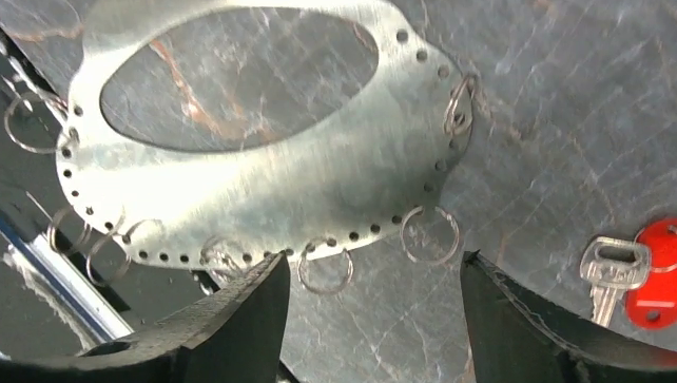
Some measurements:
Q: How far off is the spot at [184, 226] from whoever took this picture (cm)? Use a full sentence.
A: The photo places the spot at [184, 226] at a depth of 20.2 centimetres.
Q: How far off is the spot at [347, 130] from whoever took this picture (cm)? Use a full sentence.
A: The photo places the spot at [347, 130] at a depth of 17.7 centimetres.
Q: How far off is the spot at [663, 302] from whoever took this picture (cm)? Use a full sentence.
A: The photo places the spot at [663, 302] at a depth of 16.8 centimetres.
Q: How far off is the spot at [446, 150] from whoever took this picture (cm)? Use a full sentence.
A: The photo places the spot at [446, 150] at a depth of 17.2 centimetres.
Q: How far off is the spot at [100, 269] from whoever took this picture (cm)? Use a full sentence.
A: The photo places the spot at [100, 269] at a depth of 21.7 centimetres.
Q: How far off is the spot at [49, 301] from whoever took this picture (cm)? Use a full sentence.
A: The photo places the spot at [49, 301] at a depth of 22.5 centimetres.
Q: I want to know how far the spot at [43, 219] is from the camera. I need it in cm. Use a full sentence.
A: The z-distance from the camera to the spot at [43, 219] is 21.4 centimetres.
